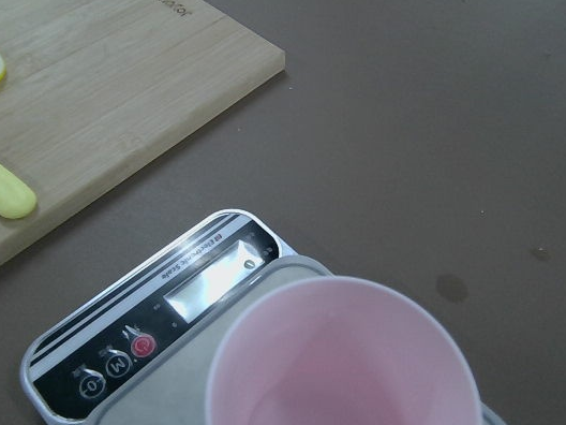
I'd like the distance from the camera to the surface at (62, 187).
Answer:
Around 30.2 cm.
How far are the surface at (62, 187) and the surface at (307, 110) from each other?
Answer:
Approximately 18.0 cm.
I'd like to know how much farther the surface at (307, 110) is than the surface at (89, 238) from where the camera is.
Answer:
About 7.6 cm further away.
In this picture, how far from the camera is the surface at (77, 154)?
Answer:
That's 31.7 cm.
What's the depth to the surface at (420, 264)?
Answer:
That's 30.5 cm.
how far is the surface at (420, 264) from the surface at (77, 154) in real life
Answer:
It comes to 22.6 cm.
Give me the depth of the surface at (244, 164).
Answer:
The surface at (244, 164) sits about 34.3 cm away.
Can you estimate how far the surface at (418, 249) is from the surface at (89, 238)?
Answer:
About 20.2 cm apart.
